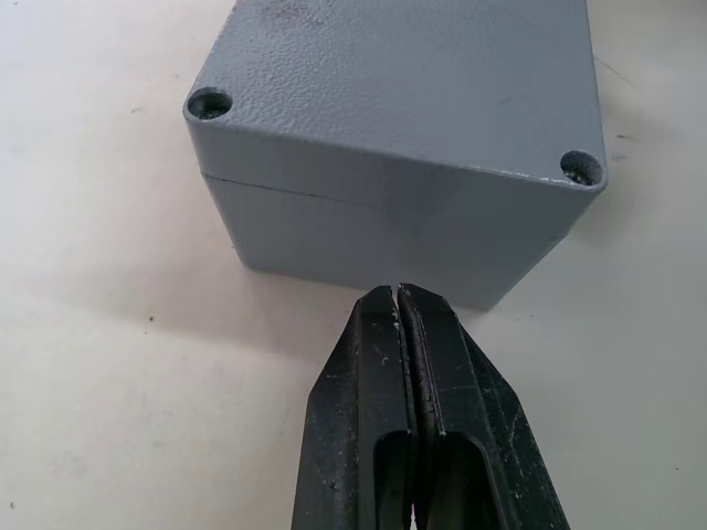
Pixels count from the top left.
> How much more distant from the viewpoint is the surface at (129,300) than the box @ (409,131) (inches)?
1.6
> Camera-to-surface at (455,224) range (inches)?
3.4
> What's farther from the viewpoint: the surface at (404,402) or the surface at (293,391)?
surface at (293,391)
